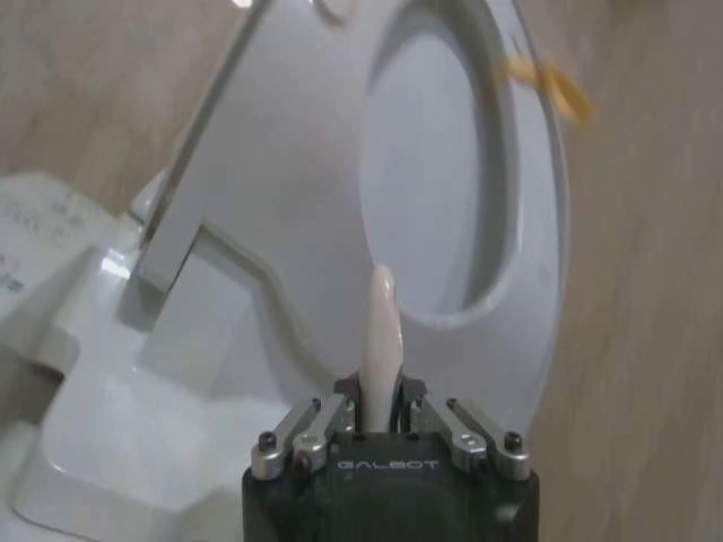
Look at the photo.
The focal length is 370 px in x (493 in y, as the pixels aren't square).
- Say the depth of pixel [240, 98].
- About 0.251 metres.
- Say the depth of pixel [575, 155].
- About 0.862 metres.
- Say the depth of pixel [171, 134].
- About 0.522 metres.
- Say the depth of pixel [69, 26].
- About 0.459 metres.
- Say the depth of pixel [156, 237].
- About 0.247 metres.
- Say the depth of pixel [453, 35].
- About 0.447 metres.
